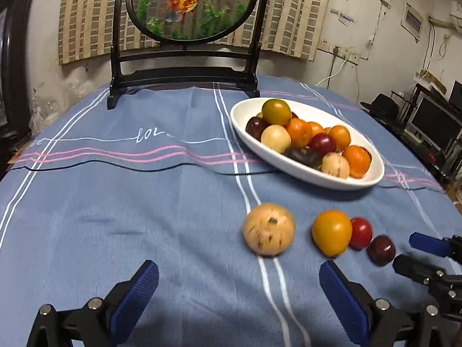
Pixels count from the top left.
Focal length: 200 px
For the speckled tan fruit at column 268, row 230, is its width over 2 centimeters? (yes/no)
yes
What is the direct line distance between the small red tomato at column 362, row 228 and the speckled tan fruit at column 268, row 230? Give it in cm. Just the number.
9.9
